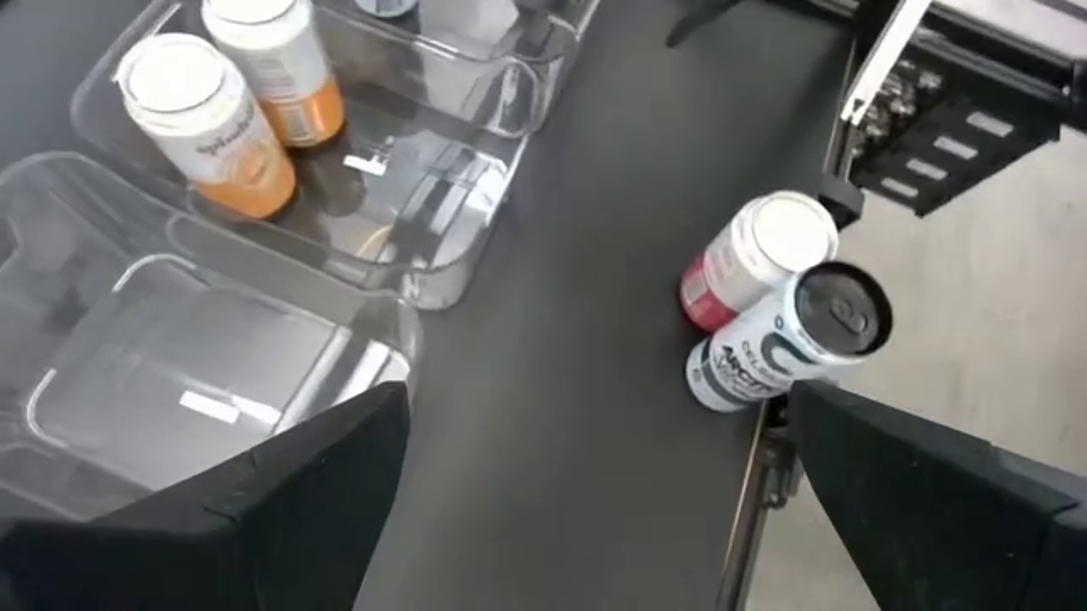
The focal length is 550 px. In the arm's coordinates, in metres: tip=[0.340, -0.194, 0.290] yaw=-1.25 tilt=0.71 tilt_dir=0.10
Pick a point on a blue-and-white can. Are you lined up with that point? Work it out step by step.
Blue-and-white can: pixel (790, 341)
Spot straight below the gripper: (488, 479)
Offset right in the image ≈ 0.149 m
Offset up in the image ≈ 0.064 m
Image right, in the arm's axes = (cos(yaw), sin(yaw)) = (cos(-1.25), sin(-1.25)) = (0.315, -0.949)
Image up, in the arm's axes = (-sin(yaw), cos(yaw)) = (0.949, 0.315)
Move = offset right × image right + offset up × image up = 0.149 × (0.315, -0.949) + 0.064 × (0.949, 0.315) = (0.108, -0.121) m
Target = tip + move = (0.340, -0.194) + (0.108, -0.121) = (0.448, -0.315) m
Length of the move = √(0.108² + (-0.121)²) = 0.162 m
Lined up (within 0.02 m)? 0.162 ≥ 0.02, so no
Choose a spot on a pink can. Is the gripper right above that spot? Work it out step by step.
Pink can: pixel (748, 255)
Spot straight below the gripper: (488, 479)
Offset right in the image ≈ 0.148 m
Offset up in the image ≈ 0.129 m
Image right, in the arm's axes = (cos(yaw), sin(yaw)) = (cos(-1.25), sin(-1.25)) = (0.315, -0.949)
Image up, in the arm's axes = (-sin(yaw), cos(yaw)) = (0.949, 0.315)
Move = offset right × image right + offset up × image up = 0.148 × (0.315, -0.949) + 0.129 × (0.949, 0.315) = (0.169, -0.100) m
Target = tip + move = (0.340, -0.194) + (0.169, -0.100) = (0.509, -0.294) m
Length of the move = √(0.169² + (-0.100)²) = 0.196 m
Lined up (within 0.02 m)? 0.196 ≥ 0.02, so no
